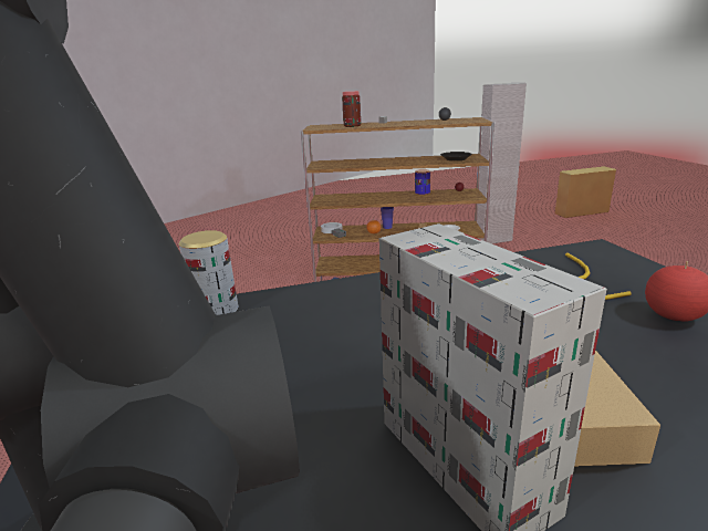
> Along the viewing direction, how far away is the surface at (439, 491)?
about 15.3 inches
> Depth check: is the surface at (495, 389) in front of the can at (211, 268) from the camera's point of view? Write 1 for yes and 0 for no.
1
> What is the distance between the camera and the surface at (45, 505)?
about 7.3 inches
